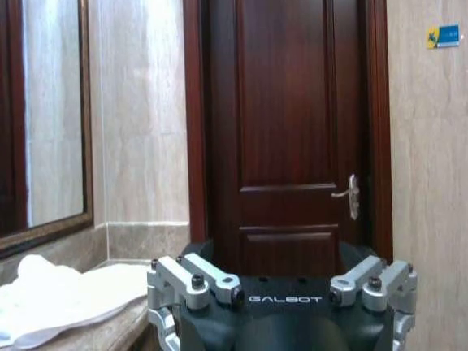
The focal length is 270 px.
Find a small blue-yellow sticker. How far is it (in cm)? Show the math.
Pixel: (444, 36)
Opposite edges: (427, 38), (459, 35)
Size in the image = sqrt((459 - 427)^2 + (38 - 35)^2) = 32 px
Real size: about 12.2 cm
Depth = focal length * real size / size in the image = 270 * 12.2 / 32 = 102.9 cm
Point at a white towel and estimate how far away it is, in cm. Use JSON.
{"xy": [51, 298], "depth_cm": 69.4}
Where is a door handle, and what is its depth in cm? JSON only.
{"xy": [353, 192], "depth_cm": 116.1}
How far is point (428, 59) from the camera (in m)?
1.05
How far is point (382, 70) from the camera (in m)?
1.05
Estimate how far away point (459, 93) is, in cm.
104.5
